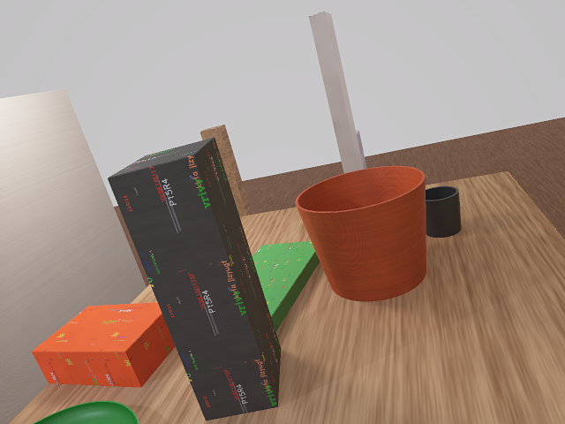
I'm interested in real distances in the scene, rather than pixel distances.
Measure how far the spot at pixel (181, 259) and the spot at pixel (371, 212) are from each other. 21 centimetres
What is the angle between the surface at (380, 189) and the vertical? 8°
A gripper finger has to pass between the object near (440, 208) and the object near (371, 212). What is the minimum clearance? 5 centimetres
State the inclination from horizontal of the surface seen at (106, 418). 30°
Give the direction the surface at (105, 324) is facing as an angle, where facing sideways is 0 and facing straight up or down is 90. 90°
